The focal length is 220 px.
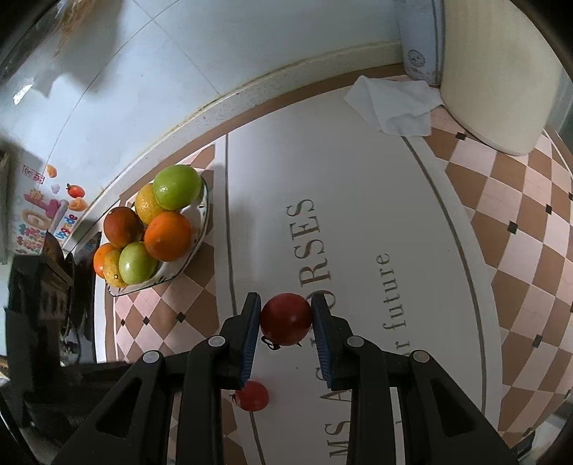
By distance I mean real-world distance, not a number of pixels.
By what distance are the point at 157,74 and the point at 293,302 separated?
14.14 inches

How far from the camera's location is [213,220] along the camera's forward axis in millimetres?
263

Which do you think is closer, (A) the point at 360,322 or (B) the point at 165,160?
(A) the point at 360,322

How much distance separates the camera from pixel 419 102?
194 millimetres

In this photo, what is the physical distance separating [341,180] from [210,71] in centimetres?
25.7

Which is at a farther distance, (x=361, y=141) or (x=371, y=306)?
(x=361, y=141)

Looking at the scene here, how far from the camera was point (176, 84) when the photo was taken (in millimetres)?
247

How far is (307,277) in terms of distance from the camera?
0.648ft

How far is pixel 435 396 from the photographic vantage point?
47 millimetres

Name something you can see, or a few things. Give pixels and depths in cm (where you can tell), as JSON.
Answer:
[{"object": "patterned mat", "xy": [358, 200], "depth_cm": 20.1}, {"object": "fruit plate", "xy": [199, 229]}, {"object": "crumpled white tissue", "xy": [394, 104], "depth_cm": 20.4}, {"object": "small red tomato", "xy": [286, 318], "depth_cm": 11.1}, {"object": "spray can", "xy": [419, 43]}, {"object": "beige holder", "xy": [497, 72]}]

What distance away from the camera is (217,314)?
221 millimetres

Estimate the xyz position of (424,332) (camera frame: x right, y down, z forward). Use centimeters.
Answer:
(11.4, 7.2, 14.5)

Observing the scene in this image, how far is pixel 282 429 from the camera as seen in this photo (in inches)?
6.19

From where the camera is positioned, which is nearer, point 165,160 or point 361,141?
point 361,141

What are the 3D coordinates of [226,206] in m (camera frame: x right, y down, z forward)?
(-0.070, -0.044, 0.262)

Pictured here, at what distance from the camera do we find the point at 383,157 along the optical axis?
0.204 metres

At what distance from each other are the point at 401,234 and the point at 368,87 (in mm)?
200

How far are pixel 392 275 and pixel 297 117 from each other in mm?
234
